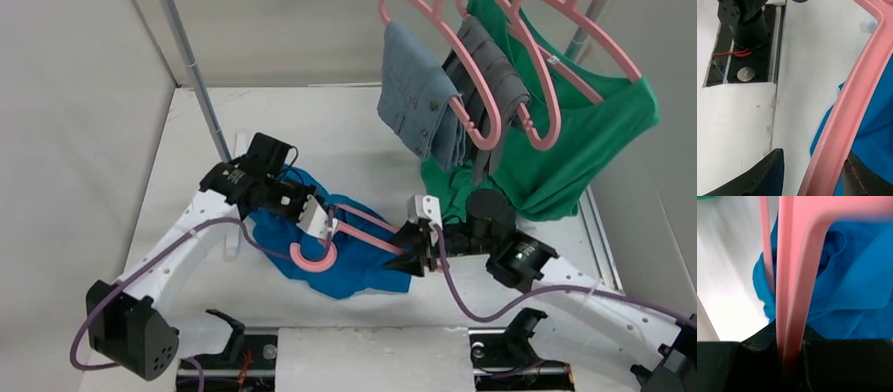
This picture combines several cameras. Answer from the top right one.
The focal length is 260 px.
### At what distance from the camera does the point at x=697, y=192 appear? Report lengths in centimetres. Number only.
35.7

### At what distance from the camera does the point at x=712, y=123 appear? Report lengths in centimetres. Number only.
41.7

### At what distance from the camera does the point at x=800, y=83 appear? Report lengths in centimetres. Number only.
43.8

### At what distance from the camera does the point at x=862, y=80 appear? Report lengths in centimetres. Number only.
12.9

### At what distance from the camera does the point at x=721, y=150 appear? Report lengths in centimetres. Number only.
38.8

### At what distance from the camera does the point at x=739, y=52 appear? Report lengths in centimetres. Number only.
48.9

